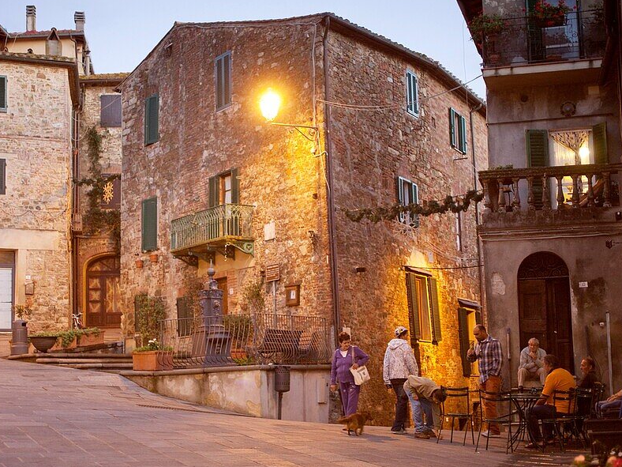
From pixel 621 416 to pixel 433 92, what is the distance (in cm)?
1649

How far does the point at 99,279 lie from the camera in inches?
1361

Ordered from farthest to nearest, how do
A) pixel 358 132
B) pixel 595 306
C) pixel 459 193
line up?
pixel 459 193 > pixel 358 132 > pixel 595 306

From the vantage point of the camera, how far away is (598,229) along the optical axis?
58.9 feet

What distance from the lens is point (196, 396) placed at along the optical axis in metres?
19.1

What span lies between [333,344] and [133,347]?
7.04 m

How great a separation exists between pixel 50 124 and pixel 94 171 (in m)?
3.05

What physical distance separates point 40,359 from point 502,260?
11.0m

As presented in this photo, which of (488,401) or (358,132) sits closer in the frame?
(488,401)

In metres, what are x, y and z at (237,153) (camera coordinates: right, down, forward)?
(-1.83, -1.98, 24.49)

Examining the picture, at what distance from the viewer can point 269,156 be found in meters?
23.7

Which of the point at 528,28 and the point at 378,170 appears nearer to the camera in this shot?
the point at 528,28

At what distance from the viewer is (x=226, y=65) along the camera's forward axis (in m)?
25.1

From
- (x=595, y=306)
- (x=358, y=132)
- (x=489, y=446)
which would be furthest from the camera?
(x=358, y=132)

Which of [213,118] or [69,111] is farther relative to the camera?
[69,111]

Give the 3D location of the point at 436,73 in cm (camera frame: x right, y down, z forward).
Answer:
(349, -443, 2769)

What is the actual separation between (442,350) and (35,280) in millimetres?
13533

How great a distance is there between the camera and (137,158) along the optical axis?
27.8 meters

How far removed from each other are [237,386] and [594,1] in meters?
10.1

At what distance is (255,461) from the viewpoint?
1065 cm

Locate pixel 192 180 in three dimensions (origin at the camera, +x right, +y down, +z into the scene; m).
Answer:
(-3.11, -1.39, 25.80)

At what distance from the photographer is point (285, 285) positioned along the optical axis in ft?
74.9

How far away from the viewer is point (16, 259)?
31.4 m
